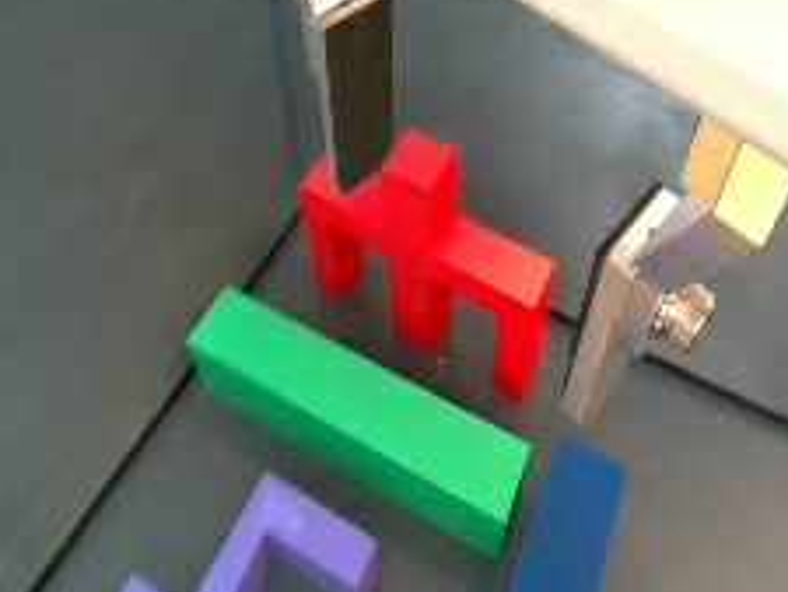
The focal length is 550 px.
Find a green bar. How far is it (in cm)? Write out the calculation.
Pixel: (443, 464)
Edge pixels: (193, 333), (512, 501)
Size in the image = √((512 - 193)² + (501 - 333)²) = 361 px
True size ≈ 19.7 cm
Depth = focal length · true size / size in the image = 550 · 19.7 / 361 = 30.0 cm
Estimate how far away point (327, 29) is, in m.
0.130
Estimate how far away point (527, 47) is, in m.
0.358
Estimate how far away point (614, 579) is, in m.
0.290
